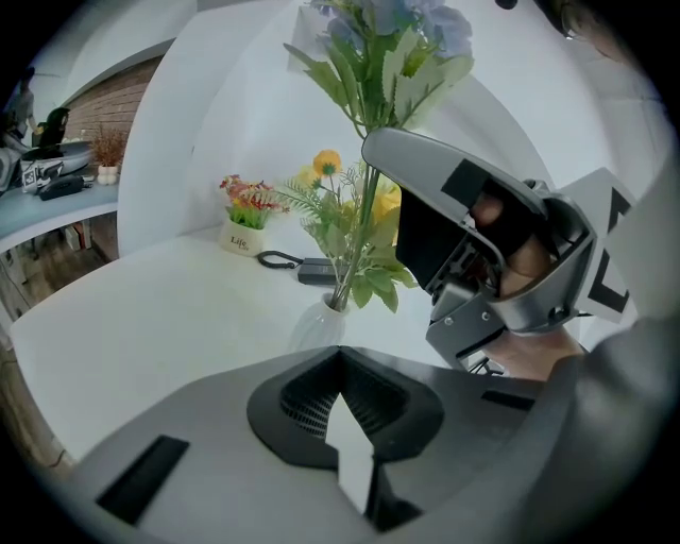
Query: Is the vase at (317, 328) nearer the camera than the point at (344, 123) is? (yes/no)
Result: Yes.
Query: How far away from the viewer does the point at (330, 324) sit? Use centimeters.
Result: 16.8 centimeters.
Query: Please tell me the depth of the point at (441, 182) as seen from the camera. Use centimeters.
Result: 7.4 centimeters.
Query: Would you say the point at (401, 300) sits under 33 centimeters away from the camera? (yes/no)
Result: No.
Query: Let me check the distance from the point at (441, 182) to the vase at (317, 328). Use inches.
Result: 6.7 inches.
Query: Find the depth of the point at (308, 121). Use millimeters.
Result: 363 millimeters.
